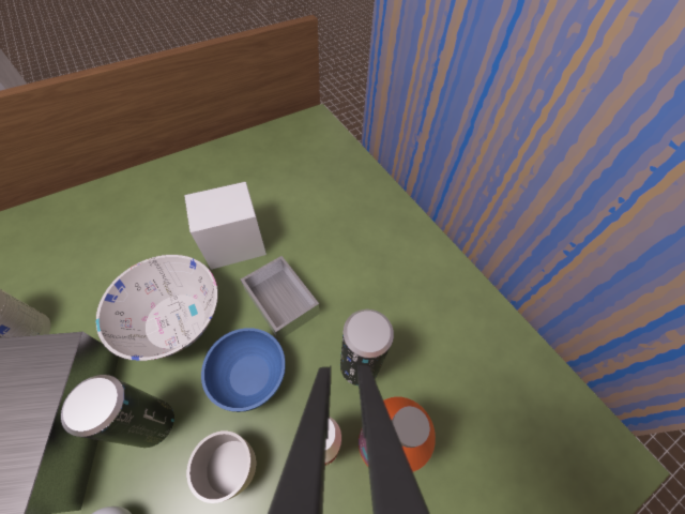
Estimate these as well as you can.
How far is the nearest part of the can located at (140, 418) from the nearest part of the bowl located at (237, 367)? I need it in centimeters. 4.8 centimetres.
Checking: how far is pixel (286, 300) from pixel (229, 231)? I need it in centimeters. 12.9 centimetres.
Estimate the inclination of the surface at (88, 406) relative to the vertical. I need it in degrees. 90 deg.
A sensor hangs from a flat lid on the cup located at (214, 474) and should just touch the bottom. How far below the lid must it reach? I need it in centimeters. 5.0 centimetres.
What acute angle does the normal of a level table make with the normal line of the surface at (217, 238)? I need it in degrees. 90 deg.
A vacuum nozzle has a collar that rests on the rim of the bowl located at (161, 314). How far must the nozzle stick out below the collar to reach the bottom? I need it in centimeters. 5.9 centimetres.
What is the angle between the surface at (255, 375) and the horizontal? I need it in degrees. 0 deg.
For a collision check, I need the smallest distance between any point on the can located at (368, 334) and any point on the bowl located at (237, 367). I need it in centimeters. 7.0 centimetres.
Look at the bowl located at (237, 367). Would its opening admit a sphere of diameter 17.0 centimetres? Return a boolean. False
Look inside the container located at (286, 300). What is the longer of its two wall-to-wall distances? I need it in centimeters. 9.0 centimetres.
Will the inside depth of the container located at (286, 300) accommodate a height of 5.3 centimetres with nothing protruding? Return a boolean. False
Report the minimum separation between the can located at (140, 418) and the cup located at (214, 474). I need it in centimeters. 5.4 centimetres.
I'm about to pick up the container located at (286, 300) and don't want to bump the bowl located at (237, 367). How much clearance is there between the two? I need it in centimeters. 0.9 centimetres.
